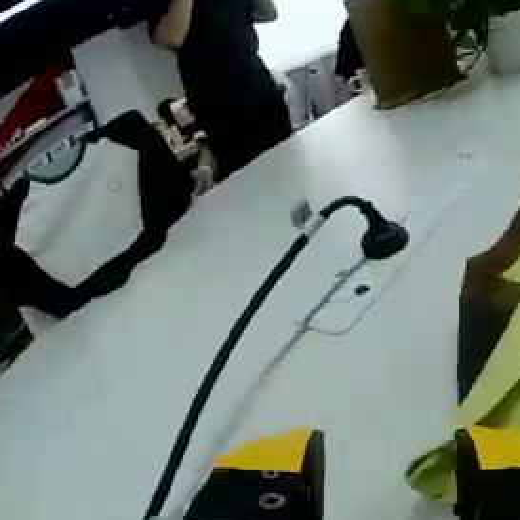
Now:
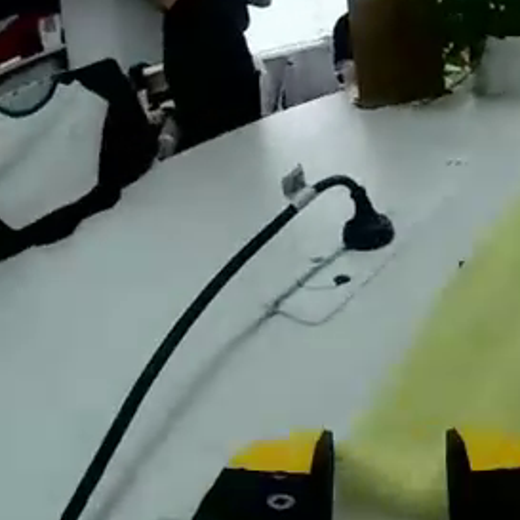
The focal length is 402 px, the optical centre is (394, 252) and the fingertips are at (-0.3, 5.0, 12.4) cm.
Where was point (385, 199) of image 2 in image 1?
[404, 201]
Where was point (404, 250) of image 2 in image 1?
[420, 250]
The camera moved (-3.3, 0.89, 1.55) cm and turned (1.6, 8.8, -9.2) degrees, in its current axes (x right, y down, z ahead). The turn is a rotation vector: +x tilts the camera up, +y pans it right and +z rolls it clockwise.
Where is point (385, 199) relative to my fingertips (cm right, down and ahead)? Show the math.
Match in image 1: (404, 201)
Lens distortion: small
With the camera's turn undone = (404, 201) rotated by (-1.6, -8.8, 9.2) degrees = (349, 209)
Shift in x = 349 - 385 = -36 px
Pixels from centre = 349 - 394 = -45 px
Depth = (focal length * move right - pixels from centre * move ahead) / shift = (402 * (-3.3) - (-45) * 1.55) / (-36) = (-1326.6 - (-69.75)) / (-36) = -1256.85 / (-36) = 34.9 cm
Right of the camera = (x - centre x) * depth / focal length = (385 - 394) * 34.9 / 402 = -0.8 cm
Down from the camera = (y - centre y) * depth / focal length = (199 - 252) * 34.9 / 402 = -4.6 cm
From the fingertips = (right, down, depth) - fingertips = (-0.8, -4.6, 34.9) - (-0.3, 5.0, 12.4) = (-0.5, -9.6, 22.5) cm
Between the fingers? no
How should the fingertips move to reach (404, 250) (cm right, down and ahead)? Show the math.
Match in image 1: (420, 250)
Lens distortion: small
With the camera's turn undone = (420, 250) rotated by (-1.6, -8.8, 9.2) degrees = (357, 260)
Shift in x = 357 - 404 = -47 px
Pixels from centre = 357 - 394 = -37 px
Depth = (focal length * move right - pixels from centre * move ahead) / shift = (402 * (-3.3) - (-37) * 1.55) / (-47) = (-1326.6 - (-57.35)) / (-47) = -1269.25 / (-47) = 27.0 cm
Right of the camera = (x - centre x) * depth / focal length = (404 - 394) * 27.0 / 402 = 0.7 cm
Down from the camera = (y - centre y) * depth / focal length = (250 - 252) * 27.0 / 402 = -0.1 cm
From the fingertips = (right, down, depth) - fingertips = (0.7, -0.1, 27.0) - (-0.3, 5.0, 12.4) = (1.0, -5.1, 14.6) cm
Between the fingers? no
